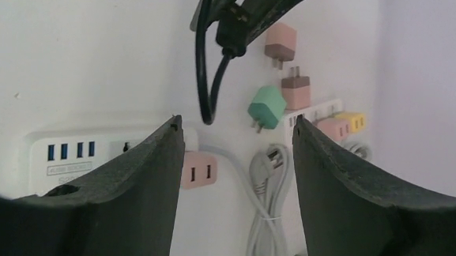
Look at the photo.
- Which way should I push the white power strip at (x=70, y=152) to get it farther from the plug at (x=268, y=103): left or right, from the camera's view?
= left
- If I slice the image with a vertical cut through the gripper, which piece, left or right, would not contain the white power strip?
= right
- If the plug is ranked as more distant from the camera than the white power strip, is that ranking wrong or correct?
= correct
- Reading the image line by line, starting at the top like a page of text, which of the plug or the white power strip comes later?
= the white power strip
